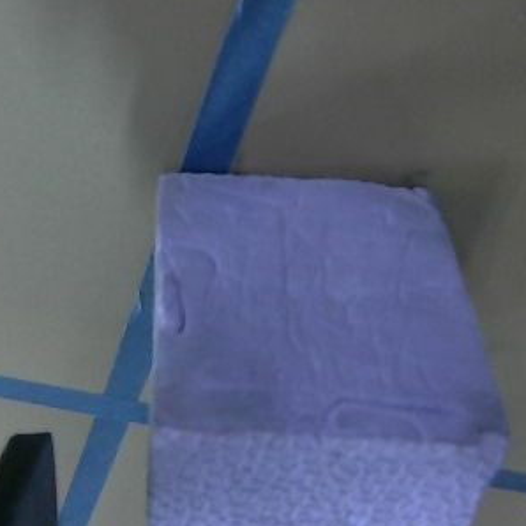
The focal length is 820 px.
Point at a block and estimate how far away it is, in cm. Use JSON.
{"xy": [318, 346], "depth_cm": 13.9}
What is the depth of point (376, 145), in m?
0.17
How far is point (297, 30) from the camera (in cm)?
15.4
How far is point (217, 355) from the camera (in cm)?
13.6
